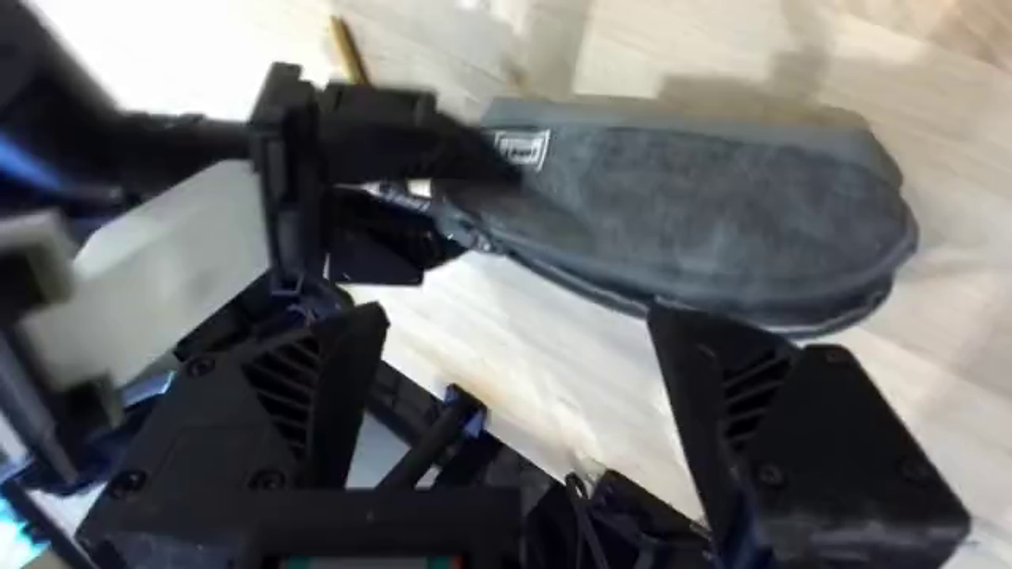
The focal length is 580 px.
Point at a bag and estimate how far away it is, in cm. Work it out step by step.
Pixel: (713, 206)
Edge pixels: (440, 186), (915, 243)
Size in pixels = sqrt((915 - 440)^2 + (243 - 186)^2) = 478 px
Real size: about 20.6 cm
Depth = focal length * real size / size in pixels = 580 * 20.6 / 478 = 25.0 cm
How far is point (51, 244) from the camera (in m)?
0.17
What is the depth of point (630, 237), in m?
0.26
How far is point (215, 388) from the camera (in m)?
0.13
